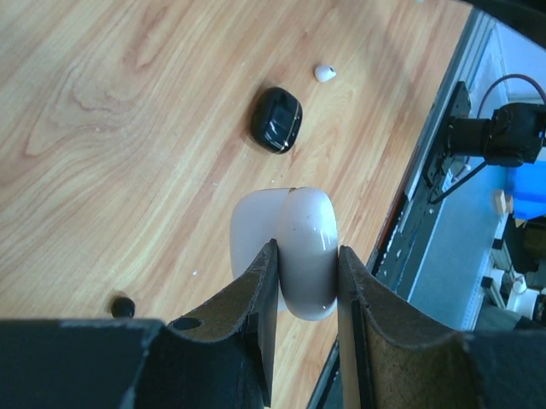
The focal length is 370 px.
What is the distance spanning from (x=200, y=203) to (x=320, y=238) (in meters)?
0.180

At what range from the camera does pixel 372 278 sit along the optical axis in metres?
0.107

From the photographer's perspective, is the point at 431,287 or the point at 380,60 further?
the point at 431,287

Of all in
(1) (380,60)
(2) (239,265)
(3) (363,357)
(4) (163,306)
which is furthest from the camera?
(1) (380,60)

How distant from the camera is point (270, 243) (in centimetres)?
14.4

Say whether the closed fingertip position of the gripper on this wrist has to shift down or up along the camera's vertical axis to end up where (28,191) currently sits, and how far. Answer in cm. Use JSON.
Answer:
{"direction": "up", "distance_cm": 2.6}

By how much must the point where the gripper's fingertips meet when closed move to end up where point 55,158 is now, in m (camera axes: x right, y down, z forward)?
(-0.140, -0.045, 0.077)

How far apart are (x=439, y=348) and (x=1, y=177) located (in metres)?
0.238

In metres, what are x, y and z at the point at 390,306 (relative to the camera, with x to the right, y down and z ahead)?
(0.028, 0.024, 0.085)

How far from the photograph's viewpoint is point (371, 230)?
47.8cm

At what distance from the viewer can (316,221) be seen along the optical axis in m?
0.134

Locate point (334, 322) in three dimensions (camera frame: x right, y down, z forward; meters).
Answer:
(0.077, 0.147, 0.451)

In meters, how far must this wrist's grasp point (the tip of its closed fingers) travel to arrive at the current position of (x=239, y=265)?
0.031

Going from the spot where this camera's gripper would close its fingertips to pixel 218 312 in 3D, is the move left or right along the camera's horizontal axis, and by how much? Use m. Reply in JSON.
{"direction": "left", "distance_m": 0.027}

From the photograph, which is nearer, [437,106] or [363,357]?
[363,357]

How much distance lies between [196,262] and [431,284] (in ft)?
1.651

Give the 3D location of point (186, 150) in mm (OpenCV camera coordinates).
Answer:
(-63, -40, 281)

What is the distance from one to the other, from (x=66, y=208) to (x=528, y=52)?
0.883 metres

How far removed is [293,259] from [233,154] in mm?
193

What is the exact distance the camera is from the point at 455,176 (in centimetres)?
64.6

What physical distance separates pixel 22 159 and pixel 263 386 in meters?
0.196

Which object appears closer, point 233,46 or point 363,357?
point 363,357

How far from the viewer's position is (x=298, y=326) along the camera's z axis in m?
0.401

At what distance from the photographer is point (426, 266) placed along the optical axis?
2.031 ft

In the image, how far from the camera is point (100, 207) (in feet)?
0.807

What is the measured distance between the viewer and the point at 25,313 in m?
0.226

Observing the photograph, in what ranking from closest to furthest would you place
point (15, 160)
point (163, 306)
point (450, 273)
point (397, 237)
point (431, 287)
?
1. point (15, 160)
2. point (163, 306)
3. point (397, 237)
4. point (431, 287)
5. point (450, 273)
